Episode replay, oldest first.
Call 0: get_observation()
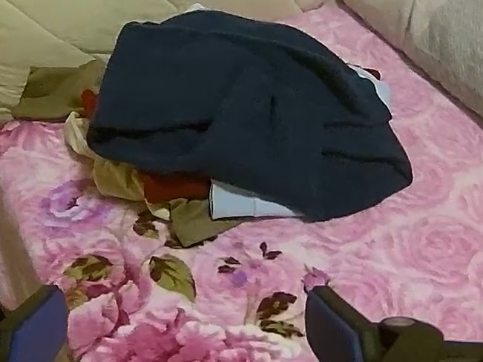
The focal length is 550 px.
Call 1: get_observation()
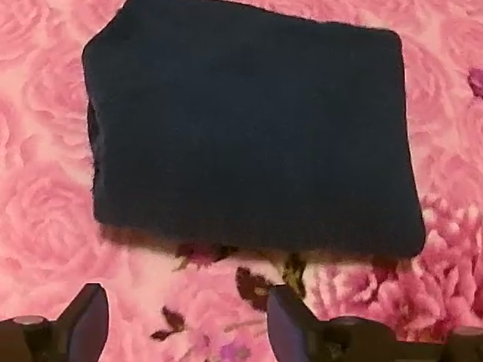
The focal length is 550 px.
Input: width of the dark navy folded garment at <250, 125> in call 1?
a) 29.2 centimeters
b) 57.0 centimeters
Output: a
